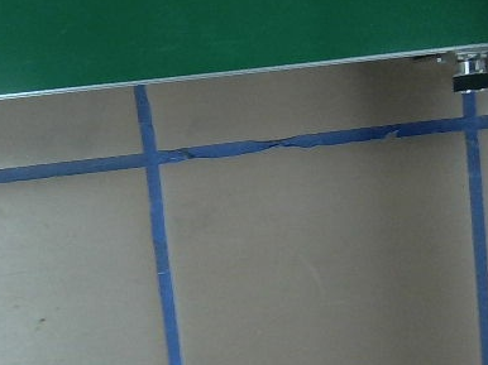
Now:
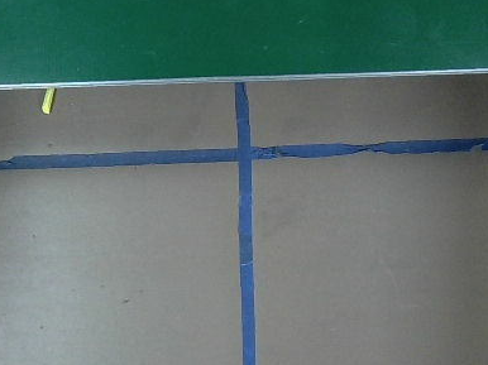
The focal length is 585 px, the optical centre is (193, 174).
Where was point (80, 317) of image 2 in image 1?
out of view
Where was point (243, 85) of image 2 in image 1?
[143, 88]
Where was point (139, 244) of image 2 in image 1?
[50, 260]
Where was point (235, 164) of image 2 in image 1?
[142, 170]
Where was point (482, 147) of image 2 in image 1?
[397, 133]
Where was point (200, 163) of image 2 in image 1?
[105, 172]
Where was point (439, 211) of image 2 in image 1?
[358, 202]
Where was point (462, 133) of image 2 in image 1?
[376, 119]
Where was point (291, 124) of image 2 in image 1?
[197, 124]
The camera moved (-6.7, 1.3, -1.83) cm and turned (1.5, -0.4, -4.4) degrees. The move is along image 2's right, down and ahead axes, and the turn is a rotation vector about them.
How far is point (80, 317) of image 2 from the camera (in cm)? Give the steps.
Same point in image 1: out of view, so can't triangulate
Depth by eye ≈ 45.6 cm
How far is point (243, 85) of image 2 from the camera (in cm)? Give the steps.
Same point in image 1: (143, 88)
Lens distortion: small
With the camera's turn undone = (143, 88) rotated by (-1.5, 0.4, 4.4) degrees = (153, 100)
Shift in x = 153 − 243 = -90 px
Pixels from centre = 153 − 193 = -40 px
Depth = (focal length × move right − pixels from centre × move ahead) / shift = (585 × (-6.7) − (-40) × (-1.83)) / (-90) = (-3919.5 − 73.2) / (-90) = -3992.7 / (-90) = 44.4 cm
